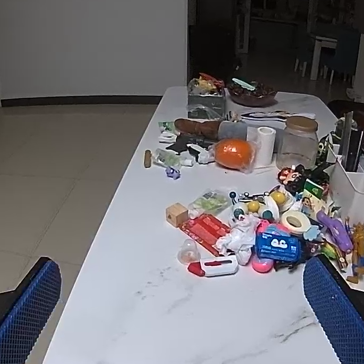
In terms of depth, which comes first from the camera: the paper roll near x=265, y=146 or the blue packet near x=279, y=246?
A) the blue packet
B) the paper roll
A)
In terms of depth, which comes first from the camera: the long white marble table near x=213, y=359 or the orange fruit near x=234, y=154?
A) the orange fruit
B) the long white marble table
B)
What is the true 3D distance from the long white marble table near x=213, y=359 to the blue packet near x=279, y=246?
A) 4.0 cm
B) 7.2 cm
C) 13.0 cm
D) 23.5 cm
D)
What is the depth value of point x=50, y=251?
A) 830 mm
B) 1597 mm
B)
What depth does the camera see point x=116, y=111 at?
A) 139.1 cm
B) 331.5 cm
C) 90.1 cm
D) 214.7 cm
B)
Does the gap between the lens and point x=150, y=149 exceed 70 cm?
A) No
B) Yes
B)
